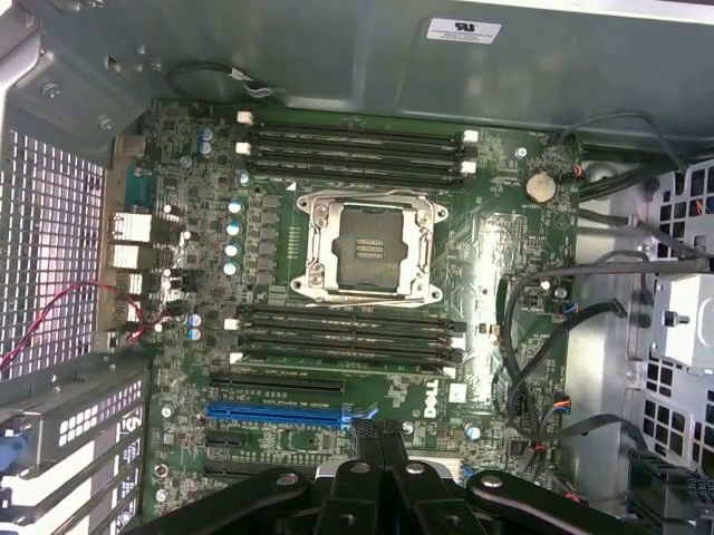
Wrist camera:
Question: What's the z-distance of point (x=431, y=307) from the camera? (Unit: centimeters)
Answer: Depth: 30.2 cm.

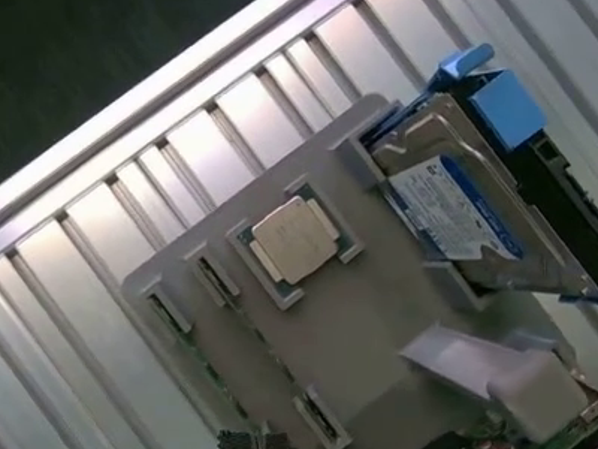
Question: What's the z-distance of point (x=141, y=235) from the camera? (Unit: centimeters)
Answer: Depth: 36.9 cm.

